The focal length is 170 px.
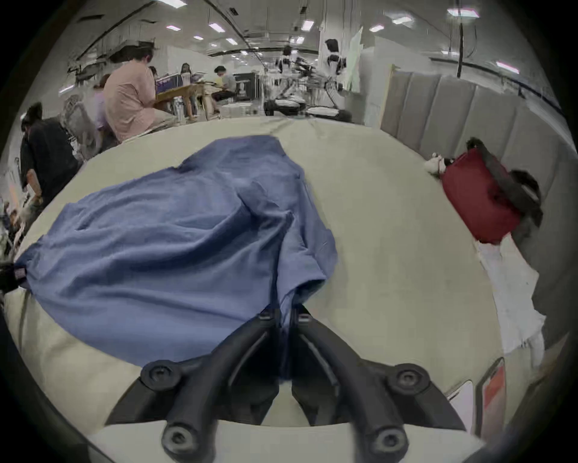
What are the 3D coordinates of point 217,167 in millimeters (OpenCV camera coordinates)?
(-115, -103, 248)

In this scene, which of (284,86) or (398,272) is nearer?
(398,272)

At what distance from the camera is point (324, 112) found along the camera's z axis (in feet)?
6.894

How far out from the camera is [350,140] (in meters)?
0.456

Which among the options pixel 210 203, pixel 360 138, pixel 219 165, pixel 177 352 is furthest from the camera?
pixel 360 138

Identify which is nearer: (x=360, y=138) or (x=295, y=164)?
(x=295, y=164)

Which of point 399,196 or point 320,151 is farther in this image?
point 320,151

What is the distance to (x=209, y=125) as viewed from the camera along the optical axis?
0.569 meters

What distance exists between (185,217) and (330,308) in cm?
17.3

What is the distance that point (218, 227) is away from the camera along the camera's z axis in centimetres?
15.1

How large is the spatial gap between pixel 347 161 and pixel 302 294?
313 mm

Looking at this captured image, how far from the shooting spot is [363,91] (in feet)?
6.729

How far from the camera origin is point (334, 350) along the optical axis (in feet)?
0.198

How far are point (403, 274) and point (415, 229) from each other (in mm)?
90

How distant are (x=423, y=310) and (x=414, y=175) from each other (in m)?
0.350

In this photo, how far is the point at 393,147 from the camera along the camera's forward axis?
0.476 metres

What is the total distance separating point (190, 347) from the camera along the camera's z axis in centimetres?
9.4

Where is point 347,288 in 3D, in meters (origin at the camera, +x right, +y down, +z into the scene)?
(0.052, 0.051, 0.143)

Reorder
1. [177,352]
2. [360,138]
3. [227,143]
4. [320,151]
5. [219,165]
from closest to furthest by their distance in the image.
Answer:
1. [177,352]
2. [219,165]
3. [227,143]
4. [320,151]
5. [360,138]

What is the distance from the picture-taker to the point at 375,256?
168 millimetres

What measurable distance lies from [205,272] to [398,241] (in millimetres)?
215

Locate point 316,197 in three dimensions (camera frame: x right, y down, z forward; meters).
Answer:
(0.038, -0.047, 0.231)

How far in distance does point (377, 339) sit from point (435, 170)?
1.587 feet
